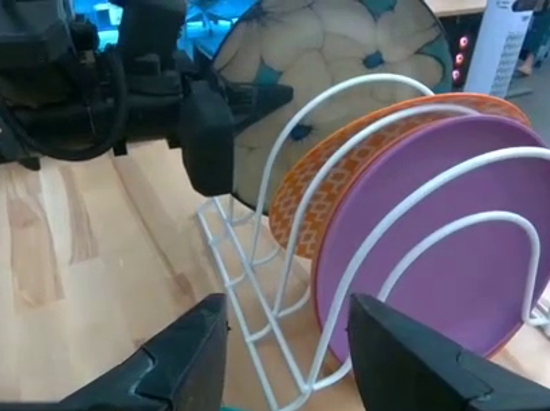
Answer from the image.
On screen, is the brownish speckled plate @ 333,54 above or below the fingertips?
The brownish speckled plate @ 333,54 appears above the fingertips in the camera image.
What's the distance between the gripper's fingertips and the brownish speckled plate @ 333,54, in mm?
290 millimeters in a straight line.
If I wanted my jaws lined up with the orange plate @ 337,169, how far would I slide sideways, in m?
Roughly 0.036 meters to the right.
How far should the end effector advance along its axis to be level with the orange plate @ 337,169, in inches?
Estimated 6.8 inches.
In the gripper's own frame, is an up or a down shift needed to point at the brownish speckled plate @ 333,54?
It's up.
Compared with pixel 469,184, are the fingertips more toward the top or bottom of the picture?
The fingertips are closer to the bottom edge than pixel 469,184.
